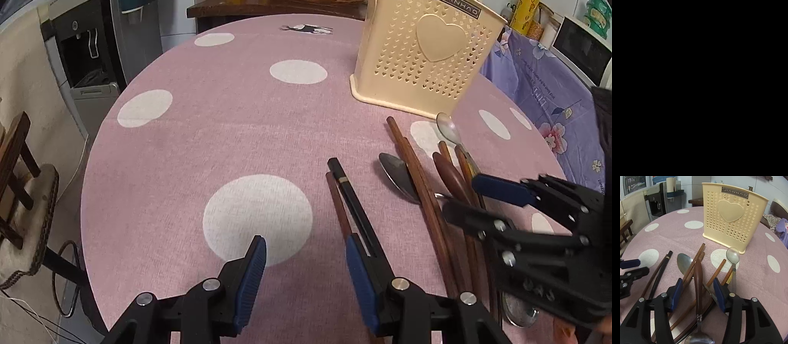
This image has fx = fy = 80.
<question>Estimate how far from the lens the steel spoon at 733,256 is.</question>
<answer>Its depth is about 17.6 centimetres.</answer>
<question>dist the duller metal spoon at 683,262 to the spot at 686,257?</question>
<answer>Roughly 1.3 centimetres in a straight line.</answer>
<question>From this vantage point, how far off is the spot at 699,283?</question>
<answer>11.9 centimetres or so.</answer>
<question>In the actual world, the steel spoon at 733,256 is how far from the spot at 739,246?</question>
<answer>3.4 centimetres or so.</answer>
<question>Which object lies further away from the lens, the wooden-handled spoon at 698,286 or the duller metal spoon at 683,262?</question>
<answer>The duller metal spoon sits farther back.</answer>
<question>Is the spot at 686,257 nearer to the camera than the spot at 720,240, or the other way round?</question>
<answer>The spot at 686,257, it seems.</answer>
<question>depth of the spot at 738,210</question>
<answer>Its depth is about 12.1 centimetres.</answer>
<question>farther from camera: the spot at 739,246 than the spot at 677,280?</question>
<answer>Yes</answer>
